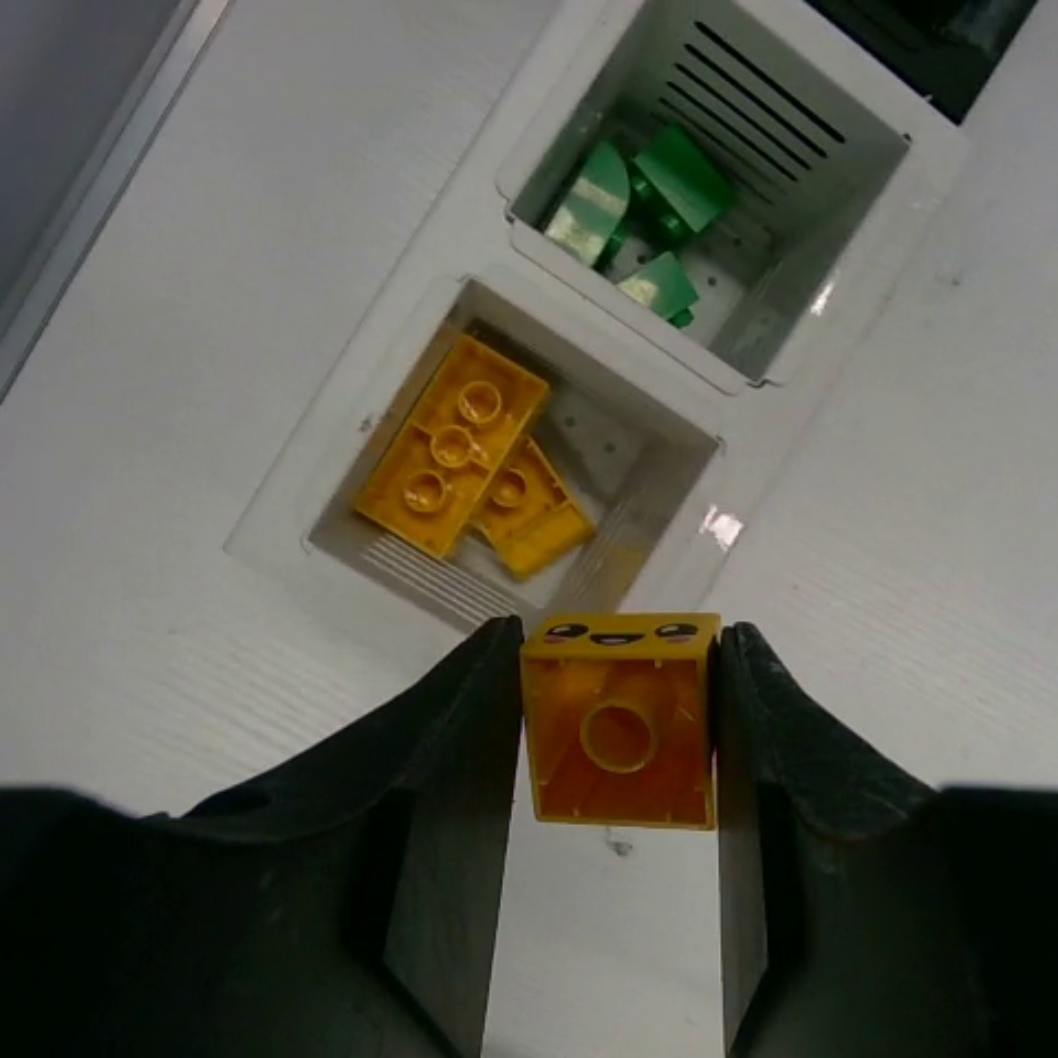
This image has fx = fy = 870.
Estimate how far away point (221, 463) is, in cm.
31.8
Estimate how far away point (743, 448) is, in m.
0.217
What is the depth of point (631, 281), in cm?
28.2
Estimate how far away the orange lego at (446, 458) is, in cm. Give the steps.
Physical size ~ 6.4 cm
Endpoints: (399, 534), (507, 360)
Size in pixels = sqrt((507 - 399)**2 + (534 - 360)**2) = 205 px
Distance = focal length * physical size / size in pixels = 870 * 6.4 / 205 = 27.2 cm
